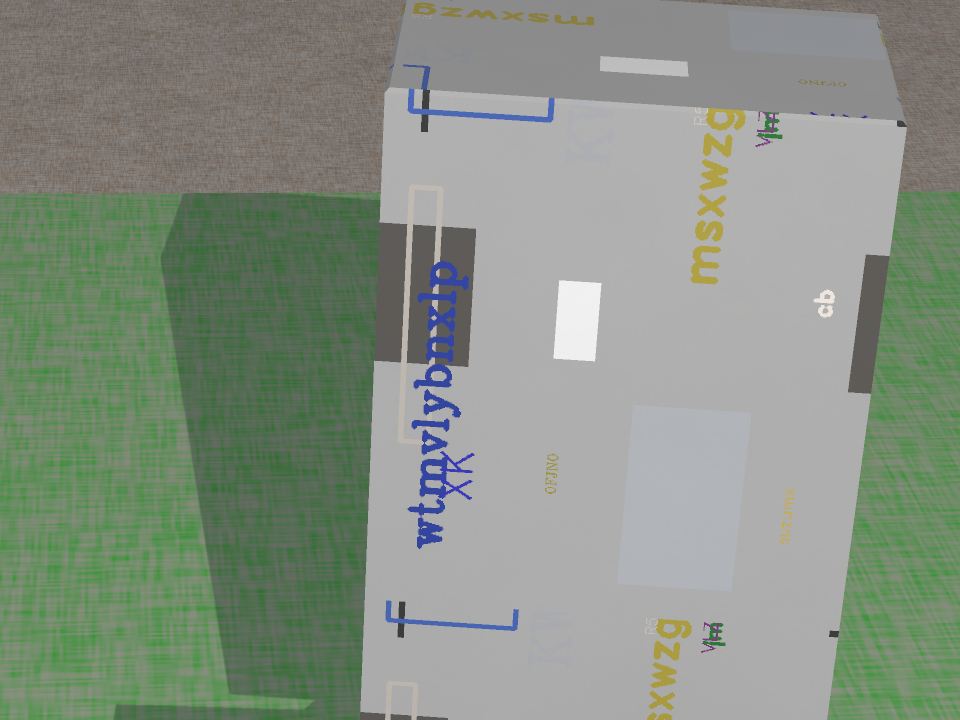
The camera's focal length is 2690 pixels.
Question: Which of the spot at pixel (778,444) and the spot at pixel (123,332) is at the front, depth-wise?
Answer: spot at pixel (778,444)

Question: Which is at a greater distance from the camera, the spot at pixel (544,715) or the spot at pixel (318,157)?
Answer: spot at pixel (318,157)

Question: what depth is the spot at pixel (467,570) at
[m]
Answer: 0.560

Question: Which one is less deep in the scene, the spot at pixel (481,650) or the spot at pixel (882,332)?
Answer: spot at pixel (481,650)

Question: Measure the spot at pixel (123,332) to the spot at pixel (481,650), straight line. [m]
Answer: 0.615

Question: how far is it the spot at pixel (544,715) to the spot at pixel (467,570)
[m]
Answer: 0.039

